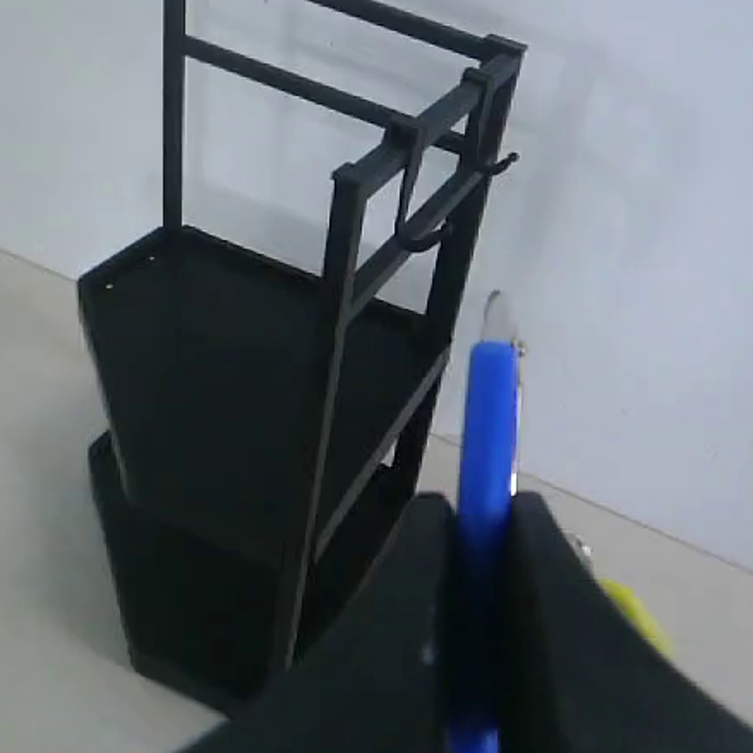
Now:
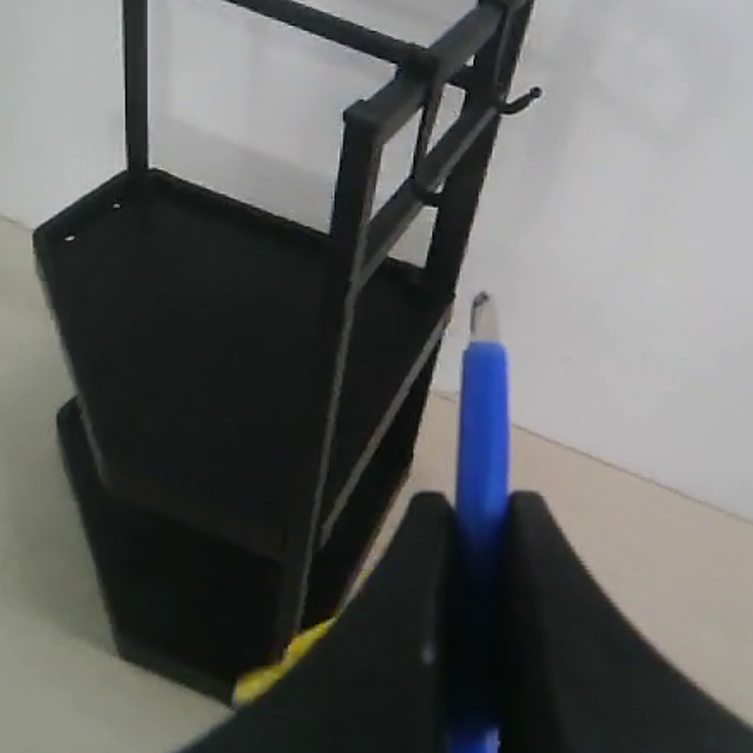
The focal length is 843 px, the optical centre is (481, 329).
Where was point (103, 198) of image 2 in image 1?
[140, 251]
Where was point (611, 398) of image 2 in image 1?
[603, 442]
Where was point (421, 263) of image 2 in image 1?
[421, 310]
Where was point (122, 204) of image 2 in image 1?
[156, 257]
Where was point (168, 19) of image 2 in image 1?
[204, 96]
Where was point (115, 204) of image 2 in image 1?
[151, 257]
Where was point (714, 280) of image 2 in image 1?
[693, 329]
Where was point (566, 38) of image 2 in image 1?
[553, 111]
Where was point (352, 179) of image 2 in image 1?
[339, 227]
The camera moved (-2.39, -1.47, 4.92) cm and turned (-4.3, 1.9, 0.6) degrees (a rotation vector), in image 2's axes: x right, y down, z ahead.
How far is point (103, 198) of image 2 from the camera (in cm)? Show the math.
Match in image 1: (140, 251)
Lens distortion: small
Corrected for the turn = (140, 251) rotated by (4.3, -1.9, -0.6) degrees = (102, 189)
Shift in y = 189 - 198 = -9 px, too small to triangulate
Depth by eye ~ 55.7 cm
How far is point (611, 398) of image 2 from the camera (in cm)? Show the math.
Match in image 1: (603, 442)
Lens distortion: small
Corrected for the turn = (603, 442) rotated by (4.3, -1.9, -0.6) degrees = (575, 377)
Shift in x = 575 - 611 = -36 px
Pixels from centre = 575 - 481 = 94 px
Depth = (focal length * move right - pixels from centre * move ahead) / shift = (843 * (-2.39) - 94 * 4.92) / (-36) = (-2014.77 - 462.48) / (-36) = -2477.25 / (-36) = 68.8 cm
